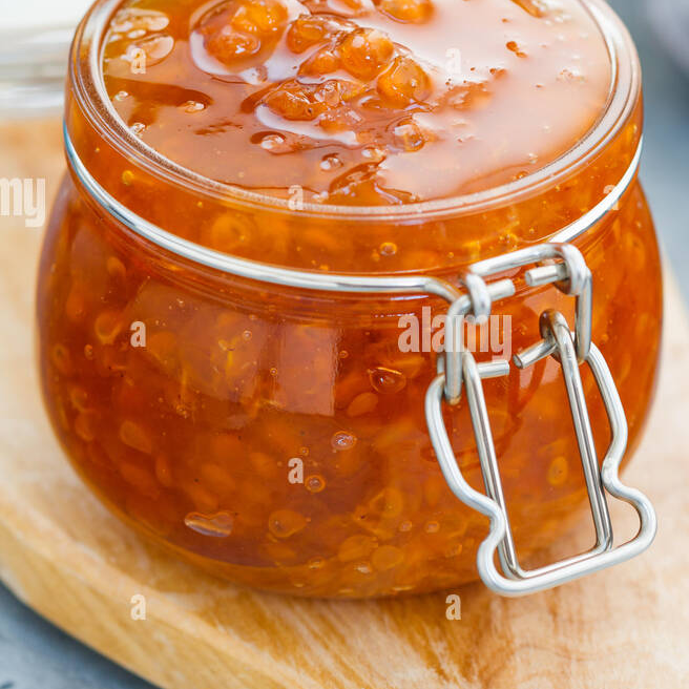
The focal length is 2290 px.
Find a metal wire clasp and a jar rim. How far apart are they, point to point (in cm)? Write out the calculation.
Metal wire clasp: at (569, 362), depth ≈ 36.6 cm
Jar rim: at (328, 212), depth ≈ 35.9 cm
Gap across the image ≈ 4.5 cm
Depth gap = 36.6 - 35.9 = 0.7 cm
Total distance = √(gap across the image² + depth gap²) = √(4.5² + 0.7²) = 4.6 cm
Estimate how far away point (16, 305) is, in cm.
46.5
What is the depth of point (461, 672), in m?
0.398
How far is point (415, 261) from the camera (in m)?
0.360
